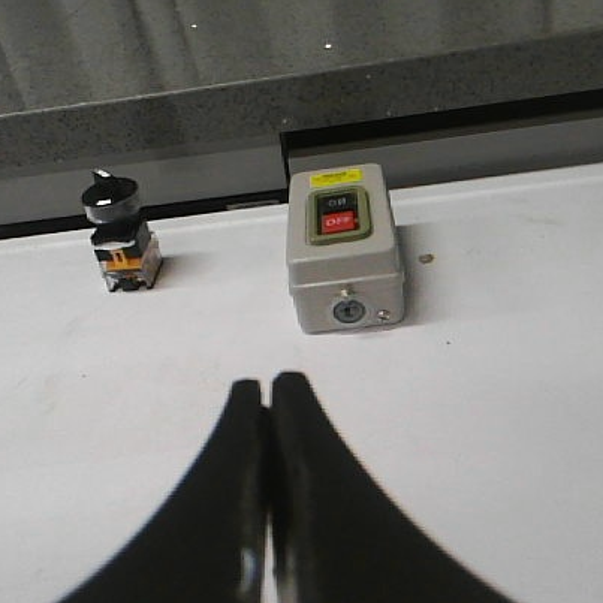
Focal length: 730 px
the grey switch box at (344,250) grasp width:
5.8 cm
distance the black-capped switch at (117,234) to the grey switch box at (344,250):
14.8 cm
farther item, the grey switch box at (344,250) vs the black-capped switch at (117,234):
The black-capped switch
